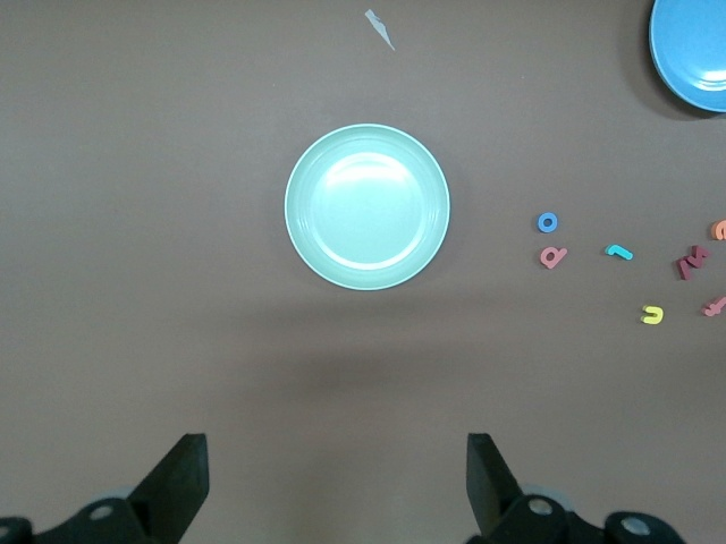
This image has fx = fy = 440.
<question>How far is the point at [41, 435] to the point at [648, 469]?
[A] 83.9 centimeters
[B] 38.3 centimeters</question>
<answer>A</answer>
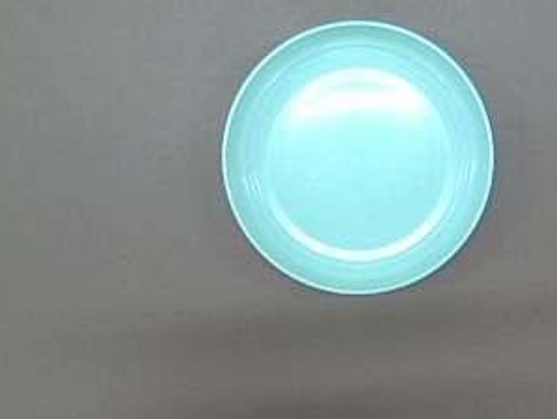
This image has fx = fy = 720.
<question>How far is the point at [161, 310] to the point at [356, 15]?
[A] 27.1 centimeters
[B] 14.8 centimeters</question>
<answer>A</answer>
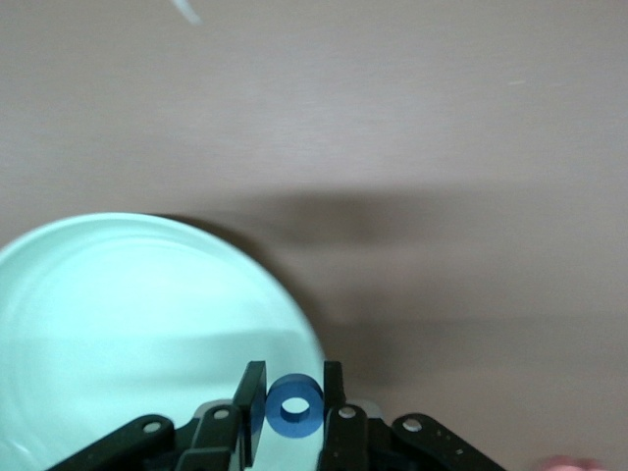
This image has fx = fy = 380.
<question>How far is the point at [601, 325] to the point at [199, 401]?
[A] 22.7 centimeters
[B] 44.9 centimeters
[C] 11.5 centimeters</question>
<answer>A</answer>
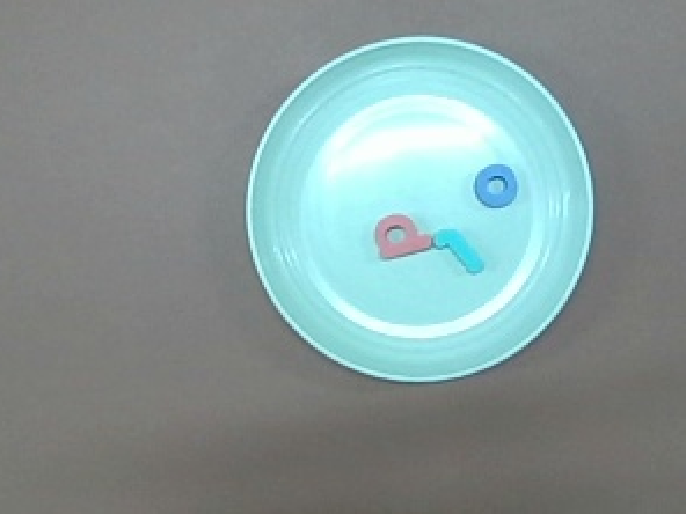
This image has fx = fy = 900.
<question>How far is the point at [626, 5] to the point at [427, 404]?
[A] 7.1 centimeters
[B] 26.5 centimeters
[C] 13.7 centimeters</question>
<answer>B</answer>
